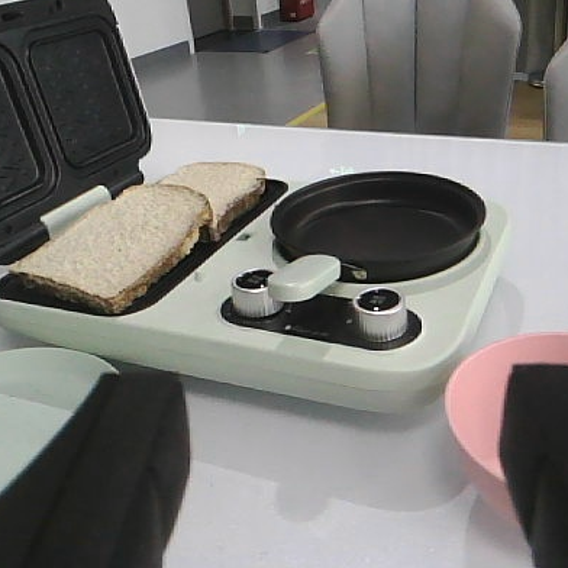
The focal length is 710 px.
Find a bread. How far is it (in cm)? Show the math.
Position in the image: (102, 264)
Edges: (55, 296), (198, 194)
Size in pixels = sqrt((198 - 55)^2 + (296 - 194)^2) = 176 px
Real size: about 13.3 cm
Distance from the camera = focal length * real size / size in pixels = 710 * 13.3 / 176 = 53.7 cm
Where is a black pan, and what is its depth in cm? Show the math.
Position in the image: (394, 225)
Edges: (271, 226), (480, 226)
Size in pixels = 480 - 271 = 209 px
Real size: about 15.6 cm
Distance from the camera = focal length * real size / size in pixels = 710 * 15.6 / 209 = 53.0 cm
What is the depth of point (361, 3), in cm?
178.2
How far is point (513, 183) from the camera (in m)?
0.778
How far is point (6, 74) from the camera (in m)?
0.571
